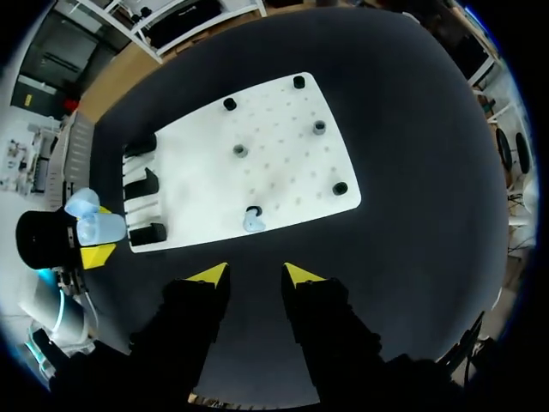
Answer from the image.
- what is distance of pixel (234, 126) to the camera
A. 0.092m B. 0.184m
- B. 0.184m
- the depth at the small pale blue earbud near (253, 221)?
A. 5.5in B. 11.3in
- A. 5.5in
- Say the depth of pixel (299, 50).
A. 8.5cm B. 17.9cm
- B. 17.9cm
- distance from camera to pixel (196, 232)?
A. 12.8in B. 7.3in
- B. 7.3in
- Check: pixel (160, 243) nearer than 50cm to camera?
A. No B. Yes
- B. Yes
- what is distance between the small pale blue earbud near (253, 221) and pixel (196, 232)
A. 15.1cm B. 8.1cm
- B. 8.1cm
